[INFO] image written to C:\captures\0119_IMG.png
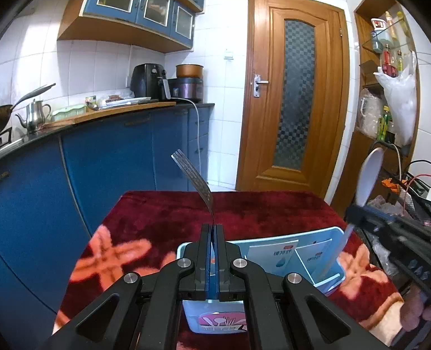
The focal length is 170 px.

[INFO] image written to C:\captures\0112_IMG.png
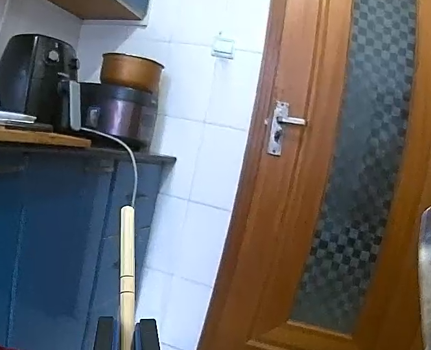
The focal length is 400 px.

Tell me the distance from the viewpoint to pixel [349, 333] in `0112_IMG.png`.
131.9 centimetres
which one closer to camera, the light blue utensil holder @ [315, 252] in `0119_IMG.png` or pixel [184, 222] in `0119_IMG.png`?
the light blue utensil holder @ [315, 252] in `0119_IMG.png`
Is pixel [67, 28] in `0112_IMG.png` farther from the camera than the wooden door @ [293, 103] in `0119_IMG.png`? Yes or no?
yes
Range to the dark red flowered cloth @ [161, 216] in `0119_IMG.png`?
34.3 centimetres
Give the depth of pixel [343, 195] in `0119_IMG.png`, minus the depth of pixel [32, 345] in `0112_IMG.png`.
17.5 centimetres
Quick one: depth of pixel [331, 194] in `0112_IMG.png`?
132.4 centimetres
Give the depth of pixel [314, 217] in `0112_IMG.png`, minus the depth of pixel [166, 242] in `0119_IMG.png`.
104.7 centimetres
